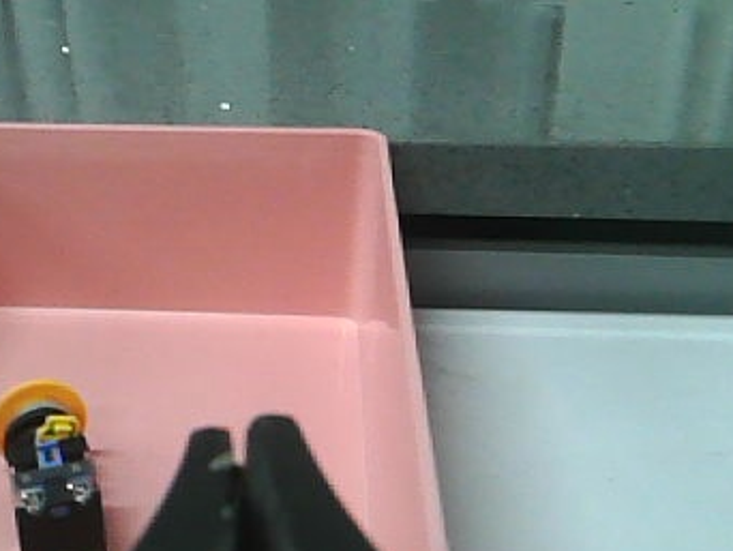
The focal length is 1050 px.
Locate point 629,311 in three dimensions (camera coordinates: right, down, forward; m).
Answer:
(0.133, 0.018, 0.560)

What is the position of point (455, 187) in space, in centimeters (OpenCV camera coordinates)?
(4.3, -4.3, 52.0)

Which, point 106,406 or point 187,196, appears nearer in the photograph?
point 106,406

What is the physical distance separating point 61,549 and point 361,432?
140 mm

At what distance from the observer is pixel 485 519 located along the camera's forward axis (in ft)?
1.345

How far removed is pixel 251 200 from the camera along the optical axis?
1.655 ft

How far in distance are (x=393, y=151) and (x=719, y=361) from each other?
0.595 feet

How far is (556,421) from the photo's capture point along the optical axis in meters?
0.470

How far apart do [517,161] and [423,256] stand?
2.73 inches

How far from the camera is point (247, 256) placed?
1.697 feet

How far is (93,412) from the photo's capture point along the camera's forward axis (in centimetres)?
44.9

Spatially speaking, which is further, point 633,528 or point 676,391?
point 676,391

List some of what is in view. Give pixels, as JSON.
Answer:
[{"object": "pink bin", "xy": [391, 365]}]

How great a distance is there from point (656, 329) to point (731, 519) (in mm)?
144

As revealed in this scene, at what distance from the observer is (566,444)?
456mm

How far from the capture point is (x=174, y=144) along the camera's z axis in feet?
1.611

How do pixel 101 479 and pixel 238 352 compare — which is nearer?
pixel 101 479

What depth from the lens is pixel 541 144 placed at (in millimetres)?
513
